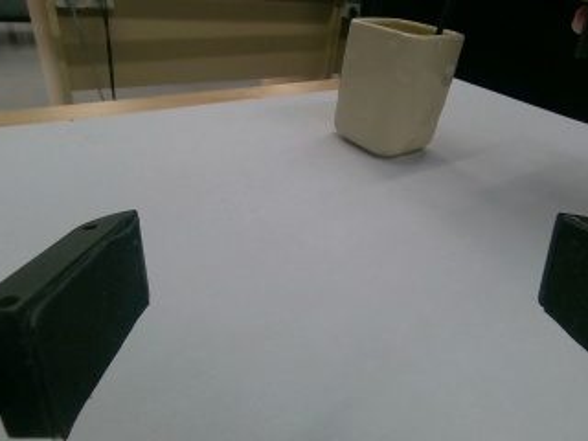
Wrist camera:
Q1. What's the depth of the cup at (394, 87) in this frame?
A1. 33.2 centimetres

Q2. Give the depth of the surface at (285, 52) relative to the camera.
A2. 181.8 centimetres

Q3. Could you check which is nearer to the camera, the surface at (377, 320) or the surface at (386, 68)?
A3. the surface at (377, 320)

Q4. How far off is the surface at (427, 204) from whoever took this picture?
A4. 31.3 centimetres

Q5. What distance separates the surface at (574, 144) from the camera?
A5. 46.4 centimetres

Q6. I want to know how far the surface at (300, 50) is from the camera.
A6. 185.7 centimetres

